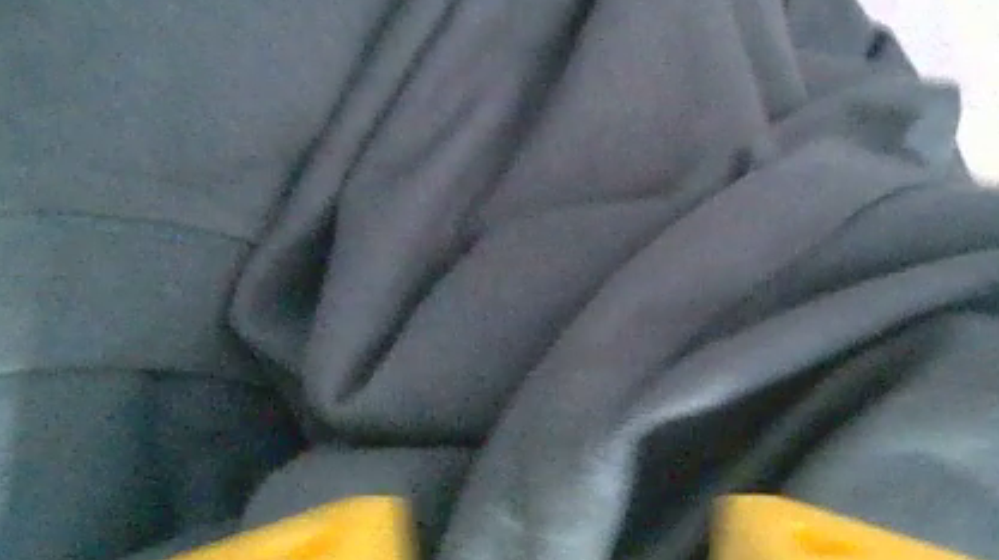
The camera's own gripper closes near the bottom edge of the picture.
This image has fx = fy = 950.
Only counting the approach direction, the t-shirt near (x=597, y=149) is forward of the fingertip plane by 9 cm.
